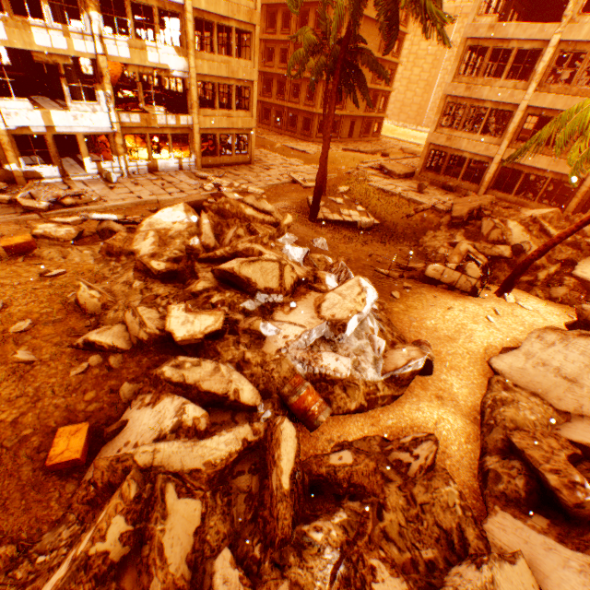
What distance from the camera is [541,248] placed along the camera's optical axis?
33.2 feet

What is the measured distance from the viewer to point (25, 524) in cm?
354

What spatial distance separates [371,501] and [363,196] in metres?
17.7

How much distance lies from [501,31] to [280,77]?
84.0 feet

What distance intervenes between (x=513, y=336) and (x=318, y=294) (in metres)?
6.20

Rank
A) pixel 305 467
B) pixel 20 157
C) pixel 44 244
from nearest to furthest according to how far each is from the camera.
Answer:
1. pixel 305 467
2. pixel 44 244
3. pixel 20 157

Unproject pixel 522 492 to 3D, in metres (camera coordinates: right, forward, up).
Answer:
(3.76, 4.89, -3.28)

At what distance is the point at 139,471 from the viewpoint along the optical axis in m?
3.21

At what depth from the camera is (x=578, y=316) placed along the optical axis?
8.68m

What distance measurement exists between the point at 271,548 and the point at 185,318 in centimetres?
410

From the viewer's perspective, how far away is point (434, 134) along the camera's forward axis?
71.0 ft

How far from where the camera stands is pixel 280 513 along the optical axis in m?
3.47

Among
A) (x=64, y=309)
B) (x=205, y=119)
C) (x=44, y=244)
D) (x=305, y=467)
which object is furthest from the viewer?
(x=205, y=119)

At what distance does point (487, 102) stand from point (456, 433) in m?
22.0

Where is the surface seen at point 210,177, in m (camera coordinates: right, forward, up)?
(-5.49, 19.19, 7.65)

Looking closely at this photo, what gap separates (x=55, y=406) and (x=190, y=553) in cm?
335

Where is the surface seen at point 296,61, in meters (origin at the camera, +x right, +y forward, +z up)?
(0.07, 14.35, 11.37)

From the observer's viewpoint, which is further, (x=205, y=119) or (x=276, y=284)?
(x=205, y=119)

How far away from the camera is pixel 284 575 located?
3270 millimetres

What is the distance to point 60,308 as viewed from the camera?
22.4 ft

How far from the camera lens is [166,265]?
25.4 ft

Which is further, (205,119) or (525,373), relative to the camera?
(205,119)

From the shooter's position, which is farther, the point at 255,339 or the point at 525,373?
the point at 525,373
